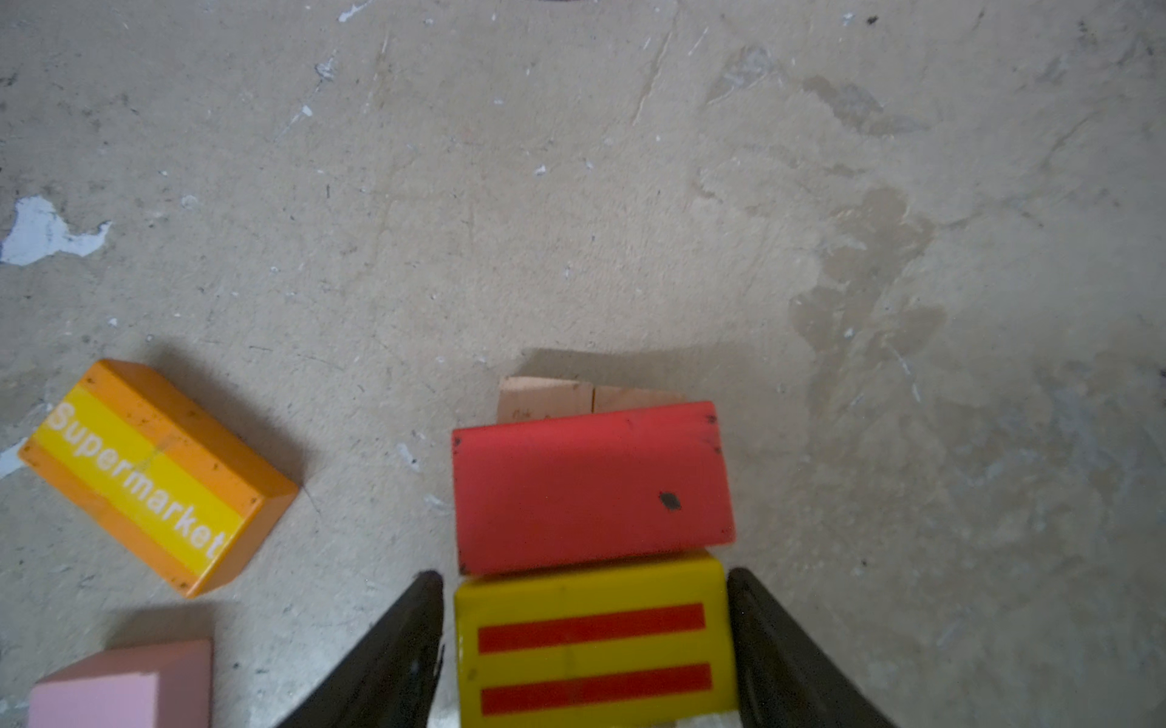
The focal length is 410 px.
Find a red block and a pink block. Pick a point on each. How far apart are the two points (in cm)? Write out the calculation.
Red block: pixel (585, 489), depth: about 8.9 cm
Pink block: pixel (139, 686), depth: about 9.5 cm
Difference across the image: about 11.2 cm
Depth difference = 9.5 - 8.9 = 0.6 cm
Distance = sqrt(difference across the image^2 + depth difference^2) = sqrt(11.2^2 + 0.6^2) = 11.2 cm
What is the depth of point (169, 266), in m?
0.124
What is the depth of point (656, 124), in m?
0.136
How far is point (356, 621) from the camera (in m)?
0.111
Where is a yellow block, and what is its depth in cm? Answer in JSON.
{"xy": [127, 446], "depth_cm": 10.3}
